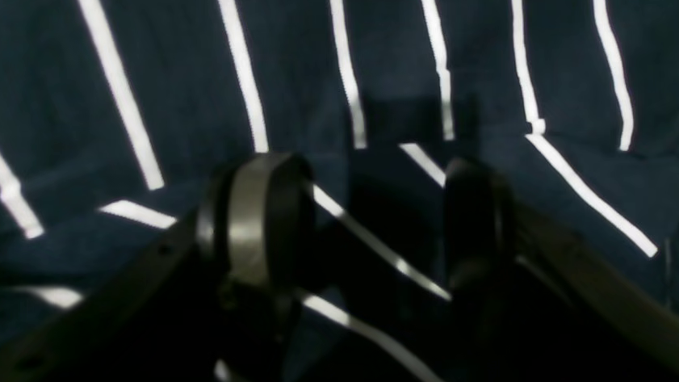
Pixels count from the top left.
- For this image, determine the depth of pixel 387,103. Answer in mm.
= 137
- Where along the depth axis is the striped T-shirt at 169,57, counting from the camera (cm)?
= 12.7
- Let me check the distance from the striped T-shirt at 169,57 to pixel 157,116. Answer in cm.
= 1.7
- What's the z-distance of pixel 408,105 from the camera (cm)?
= 13.8
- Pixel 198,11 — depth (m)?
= 0.125
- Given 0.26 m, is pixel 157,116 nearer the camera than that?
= Yes.
